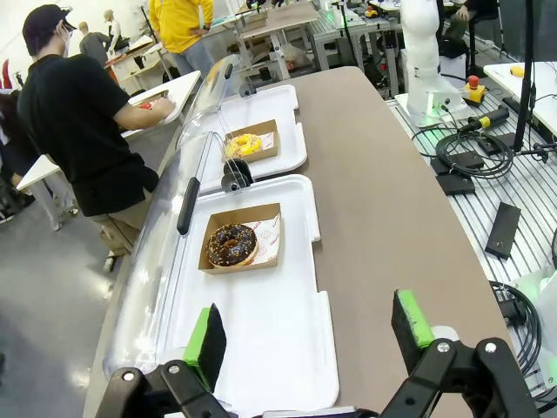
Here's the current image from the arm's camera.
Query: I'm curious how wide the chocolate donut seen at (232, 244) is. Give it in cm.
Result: 8.9 cm.
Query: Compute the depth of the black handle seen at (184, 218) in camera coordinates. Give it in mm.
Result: 356 mm.
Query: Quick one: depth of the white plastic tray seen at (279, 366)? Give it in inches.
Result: 15.5 in.
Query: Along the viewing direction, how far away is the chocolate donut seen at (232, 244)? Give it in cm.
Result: 54.3 cm.
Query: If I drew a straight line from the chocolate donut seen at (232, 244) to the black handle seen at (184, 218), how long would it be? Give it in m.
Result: 0.196 m.
